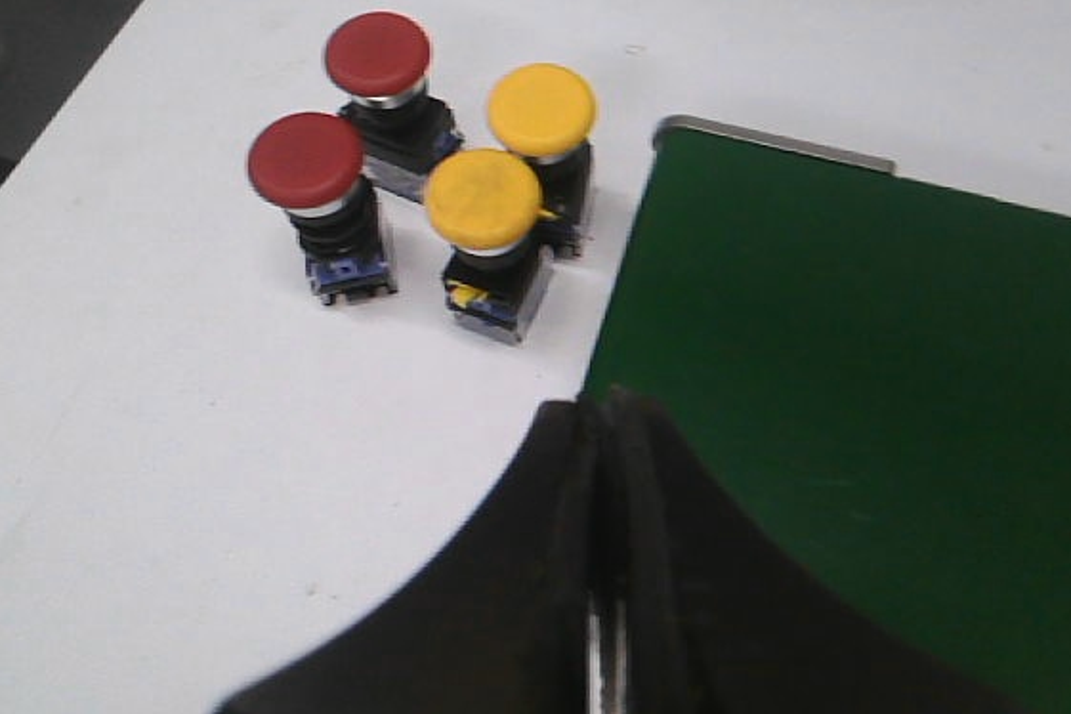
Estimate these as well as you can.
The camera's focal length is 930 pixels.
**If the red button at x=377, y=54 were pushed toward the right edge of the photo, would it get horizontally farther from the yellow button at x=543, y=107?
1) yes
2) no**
2) no

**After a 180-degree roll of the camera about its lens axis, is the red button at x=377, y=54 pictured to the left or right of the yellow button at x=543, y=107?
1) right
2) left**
1) right

